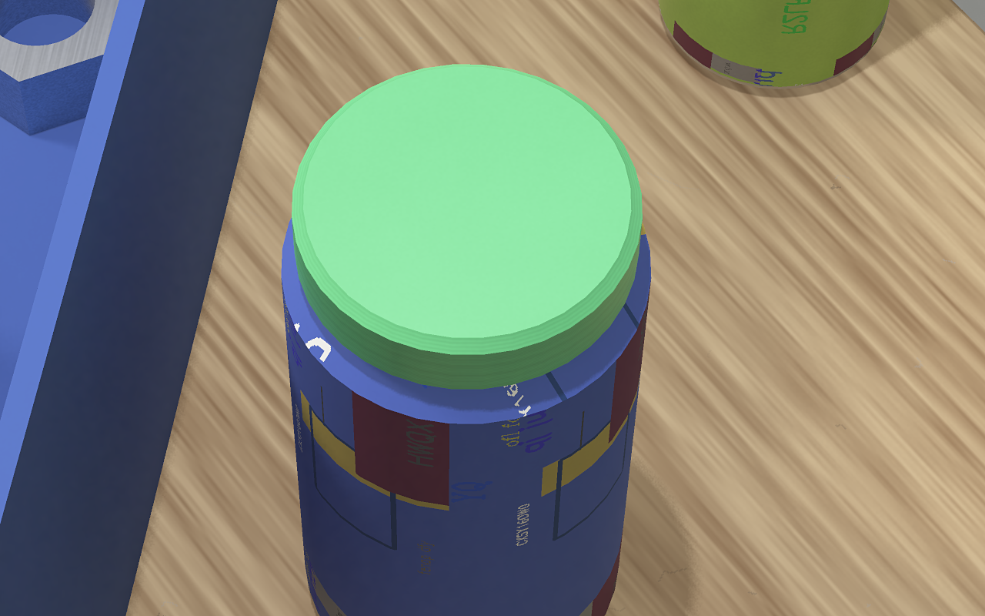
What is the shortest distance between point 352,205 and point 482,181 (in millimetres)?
22

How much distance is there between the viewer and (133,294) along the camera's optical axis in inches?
22.12

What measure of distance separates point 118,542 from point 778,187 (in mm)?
174

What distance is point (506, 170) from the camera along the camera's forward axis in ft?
1.635

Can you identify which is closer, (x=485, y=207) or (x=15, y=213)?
(x=485, y=207)

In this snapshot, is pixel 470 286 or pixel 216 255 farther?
pixel 216 255

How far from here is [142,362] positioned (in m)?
0.581

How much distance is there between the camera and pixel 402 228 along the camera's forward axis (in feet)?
1.613

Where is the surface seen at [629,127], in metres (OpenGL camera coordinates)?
(0.031, 0.041, -0.668)

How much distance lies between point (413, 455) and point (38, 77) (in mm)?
179

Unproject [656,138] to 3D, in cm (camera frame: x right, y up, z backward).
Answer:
(3.7, 3.8, -66.7)

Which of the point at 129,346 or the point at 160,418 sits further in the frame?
the point at 160,418

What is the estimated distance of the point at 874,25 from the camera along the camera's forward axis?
667mm

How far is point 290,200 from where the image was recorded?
0.656 m

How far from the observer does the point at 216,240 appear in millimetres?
648

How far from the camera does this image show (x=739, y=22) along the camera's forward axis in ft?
2.140

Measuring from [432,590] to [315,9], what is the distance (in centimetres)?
18.5
